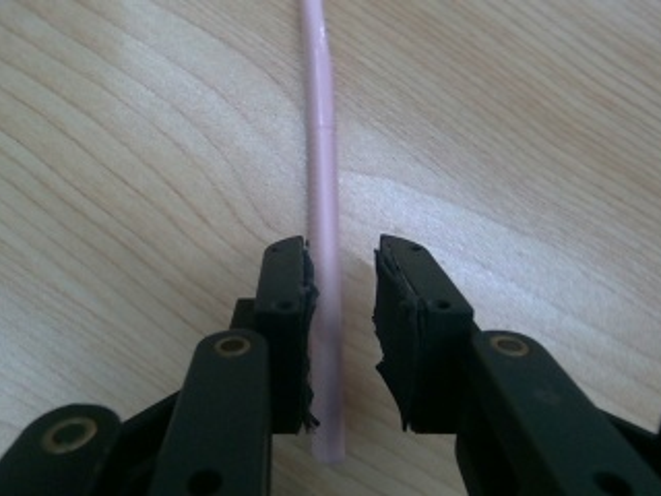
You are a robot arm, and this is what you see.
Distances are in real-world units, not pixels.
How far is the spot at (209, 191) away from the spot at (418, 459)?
4 in
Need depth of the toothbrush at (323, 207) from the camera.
5 in
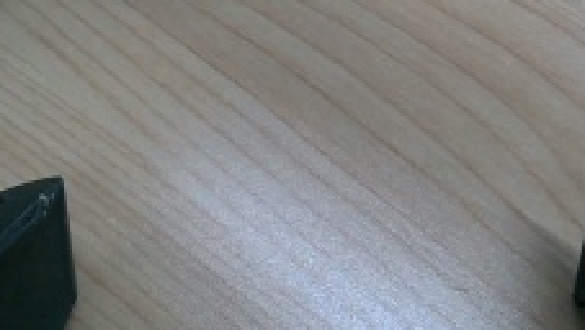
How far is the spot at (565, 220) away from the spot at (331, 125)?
2 in
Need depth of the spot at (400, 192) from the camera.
4 in
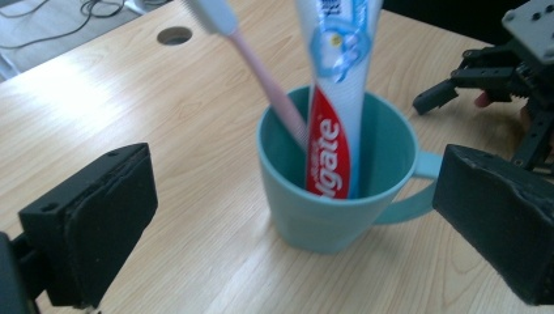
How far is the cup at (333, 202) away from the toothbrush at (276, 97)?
3 in
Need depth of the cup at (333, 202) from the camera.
5 in
